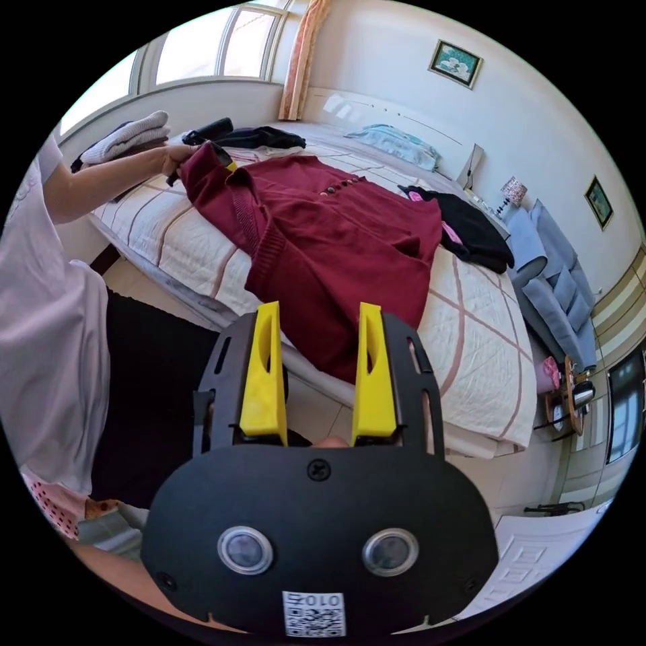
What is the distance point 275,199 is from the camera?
9.55 inches

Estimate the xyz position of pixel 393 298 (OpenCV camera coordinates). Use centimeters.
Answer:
(8.3, -3.4, 20.7)

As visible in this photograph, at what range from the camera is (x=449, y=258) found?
30.6cm

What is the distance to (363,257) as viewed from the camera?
231mm

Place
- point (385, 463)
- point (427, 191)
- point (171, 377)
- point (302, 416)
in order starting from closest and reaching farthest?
1. point (385, 463)
2. point (171, 377)
3. point (427, 191)
4. point (302, 416)

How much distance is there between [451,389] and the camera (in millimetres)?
190

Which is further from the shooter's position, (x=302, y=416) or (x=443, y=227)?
(x=302, y=416)

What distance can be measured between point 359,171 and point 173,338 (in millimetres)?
682

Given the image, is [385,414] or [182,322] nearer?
[385,414]

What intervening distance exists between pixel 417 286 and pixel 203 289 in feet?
0.951

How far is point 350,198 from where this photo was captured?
32.0 centimetres

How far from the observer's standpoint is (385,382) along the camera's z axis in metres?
0.072

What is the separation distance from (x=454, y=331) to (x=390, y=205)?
0.313m

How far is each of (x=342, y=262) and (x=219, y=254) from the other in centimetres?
16.9

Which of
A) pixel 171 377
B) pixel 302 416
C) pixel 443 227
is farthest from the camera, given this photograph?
pixel 302 416

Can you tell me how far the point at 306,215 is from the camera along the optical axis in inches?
9.43

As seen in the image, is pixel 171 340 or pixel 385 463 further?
pixel 171 340

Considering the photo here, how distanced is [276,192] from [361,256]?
180 millimetres

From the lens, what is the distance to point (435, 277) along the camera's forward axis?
0.845 feet

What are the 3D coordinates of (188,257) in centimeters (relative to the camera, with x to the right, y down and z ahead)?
(-20.2, -10.7, 23.1)

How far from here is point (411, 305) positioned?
0.203 meters

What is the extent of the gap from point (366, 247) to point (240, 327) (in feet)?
0.687

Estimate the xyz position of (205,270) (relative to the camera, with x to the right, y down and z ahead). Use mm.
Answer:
(-165, -80, 229)
